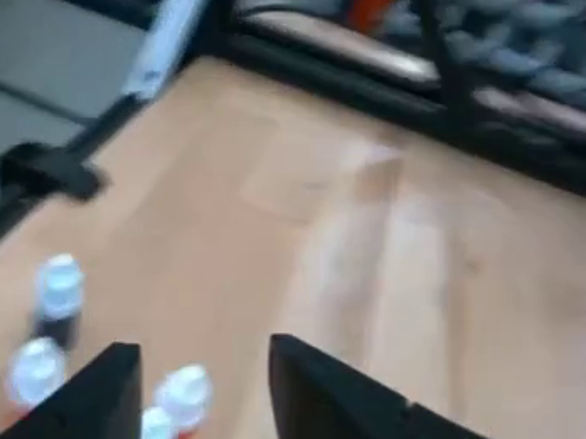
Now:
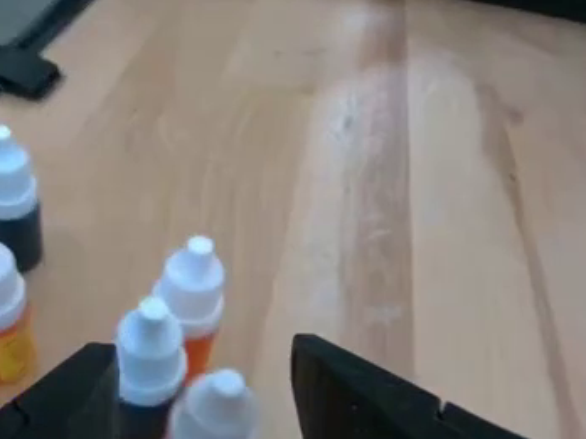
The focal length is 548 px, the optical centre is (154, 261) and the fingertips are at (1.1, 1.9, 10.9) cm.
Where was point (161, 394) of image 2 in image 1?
out of view
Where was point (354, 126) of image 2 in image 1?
[338, 260]
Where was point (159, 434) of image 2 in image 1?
out of view
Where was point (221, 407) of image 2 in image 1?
out of view
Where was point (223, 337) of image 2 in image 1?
[200, 436]
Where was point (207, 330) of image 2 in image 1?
[191, 428]
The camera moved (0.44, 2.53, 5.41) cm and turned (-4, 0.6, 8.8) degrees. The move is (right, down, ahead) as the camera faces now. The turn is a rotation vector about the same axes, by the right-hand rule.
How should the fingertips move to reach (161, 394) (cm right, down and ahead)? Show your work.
Match in image 1: out of view, so can't triangulate
Estimated depth ≈ 12.3 cm
Right of the camera = (x − centre x) × depth ÷ focal length = (161 − 154) × 12.3 ÷ 548 = 0.2 cm
Down from the camera = (y − centre y) × depth ÷ focal length = (394 − 261) × 12.3 ÷ 548 = 3.0 cm
Offset = (right, down, depth) − fingertips = (0.2, 3.0, 12.3) − (1.1, 1.9, 10.9) = (-0.9, 1.1, 1.4) cm
Would the fingertips close on that exact spot? maybe
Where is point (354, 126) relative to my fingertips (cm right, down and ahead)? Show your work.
Match in image 1: (338, 260)
Lens distortion: small
Corrected for the turn = (338, 260) rotated by (4, -0.6, -8.8) degrees = (327, 194)
Disparity in y = 194 − 126 = 68 px
Pixels from centre = 194 − 261 = -67 px
Depth = (focal length × move down − pixels from centre × move ahead) ÷ disparity = (548 × 2.53 − (-67) × 5.41) ÷ 68 = (1386.44 − (-362.47)) ÷ 68 = 1748.91 ÷ 68 = 25.7 cm
Right of the camera = (x − centre x) × depth ÷ focal length = (354 − 154) × 25.7 ÷ 548 = 9.4 cm
Down from the camera = (y − centre y) × depth ÷ focal length = (126 − 261) × 25.7 ÷ 548 = -6.3 cm
Offset = (right, down, depth) − fingertips = (9.4, -6.3, 25.7) − (1.1, 1.9, 10.9) = (8.3, -8.2, 14.8) cm
Would the fingertips close on that exact spot? no
